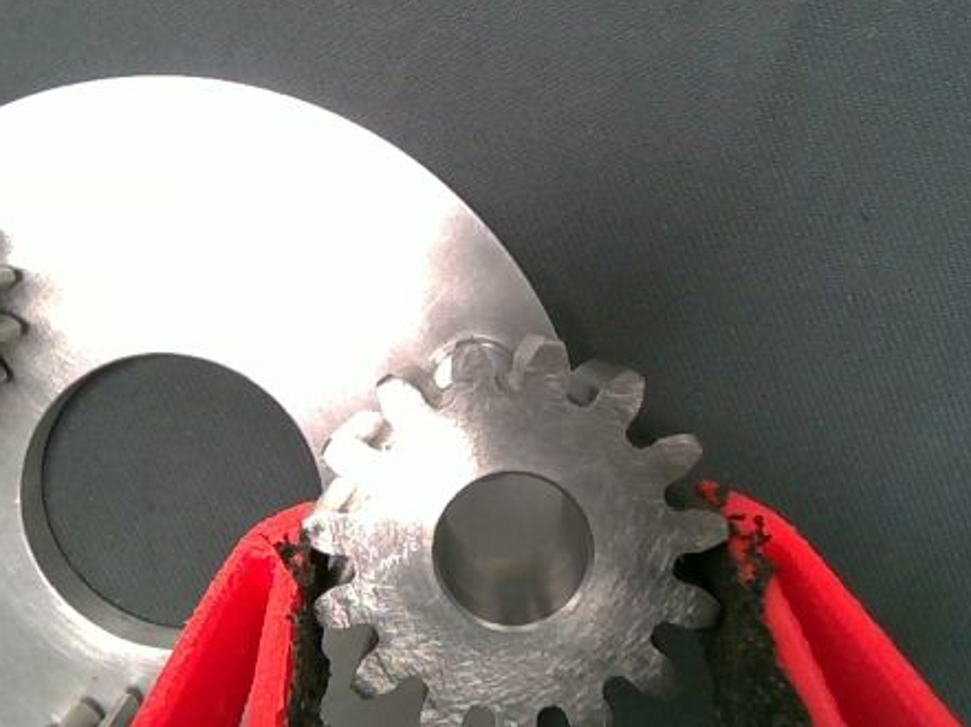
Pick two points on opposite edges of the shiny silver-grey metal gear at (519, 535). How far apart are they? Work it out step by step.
Actual size: about 3.6 cm
Opposite edges: (419, 680), (632, 372)
Size in the image = sqrt((632 - 419)^2 + (680 - 372)^2) = 374 px
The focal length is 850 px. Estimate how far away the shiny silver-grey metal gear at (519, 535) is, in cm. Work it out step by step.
Depth = focal length * actual size / size in the image = 850 * 3.6 / 374 = 8.2 cm
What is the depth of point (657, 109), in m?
0.14
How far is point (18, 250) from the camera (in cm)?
13.6
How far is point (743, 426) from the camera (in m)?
0.14
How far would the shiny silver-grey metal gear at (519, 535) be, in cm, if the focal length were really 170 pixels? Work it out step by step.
Depth = focal length * actual size / size in the image = 170 * 3.6 / 374 = 1.6 cm
